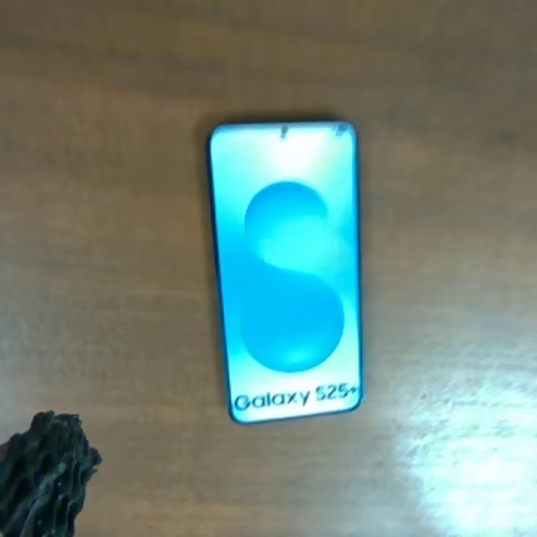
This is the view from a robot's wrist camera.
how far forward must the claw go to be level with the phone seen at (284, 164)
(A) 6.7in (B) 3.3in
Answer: A
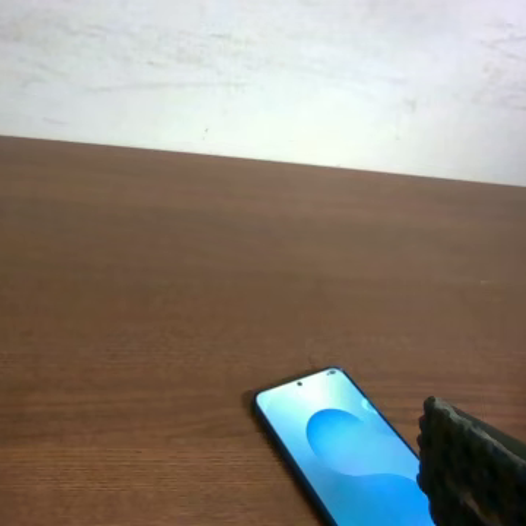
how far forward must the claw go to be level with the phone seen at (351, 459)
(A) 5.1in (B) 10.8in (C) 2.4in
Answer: A
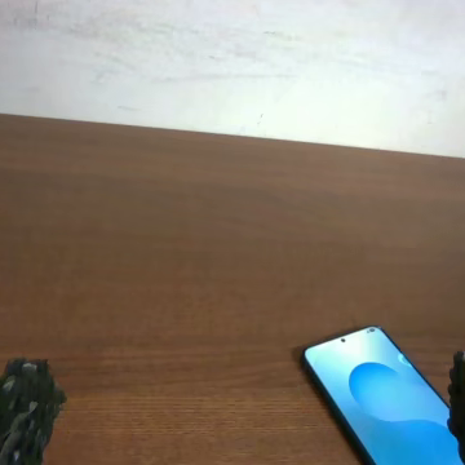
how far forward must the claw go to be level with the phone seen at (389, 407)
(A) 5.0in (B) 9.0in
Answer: A
